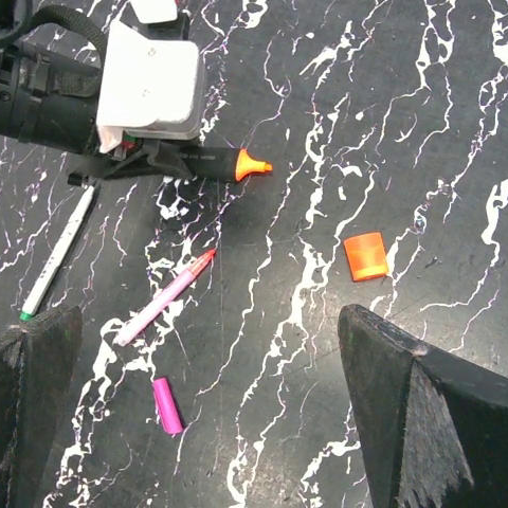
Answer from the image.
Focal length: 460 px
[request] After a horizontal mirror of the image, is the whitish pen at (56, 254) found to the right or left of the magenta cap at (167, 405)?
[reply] right
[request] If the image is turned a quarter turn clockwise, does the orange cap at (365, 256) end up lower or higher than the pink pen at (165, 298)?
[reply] lower
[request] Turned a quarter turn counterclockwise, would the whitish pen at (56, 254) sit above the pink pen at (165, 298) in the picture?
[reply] no
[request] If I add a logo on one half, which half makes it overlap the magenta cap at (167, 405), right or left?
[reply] left
